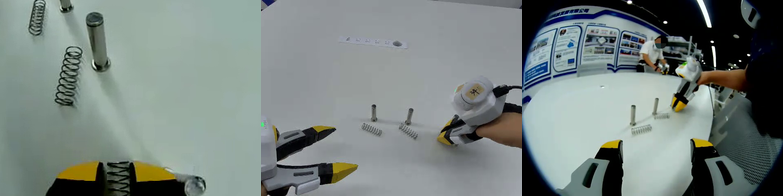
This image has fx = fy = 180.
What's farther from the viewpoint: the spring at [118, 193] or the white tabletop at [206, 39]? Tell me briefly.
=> The white tabletop, it's more distant.
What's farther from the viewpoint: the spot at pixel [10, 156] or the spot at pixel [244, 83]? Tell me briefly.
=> The spot at pixel [244, 83], it's more distant.
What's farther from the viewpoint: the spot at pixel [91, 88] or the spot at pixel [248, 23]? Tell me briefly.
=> The spot at pixel [248, 23], it's more distant.
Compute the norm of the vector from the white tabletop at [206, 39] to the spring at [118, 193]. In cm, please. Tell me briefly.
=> About 17.1 cm.
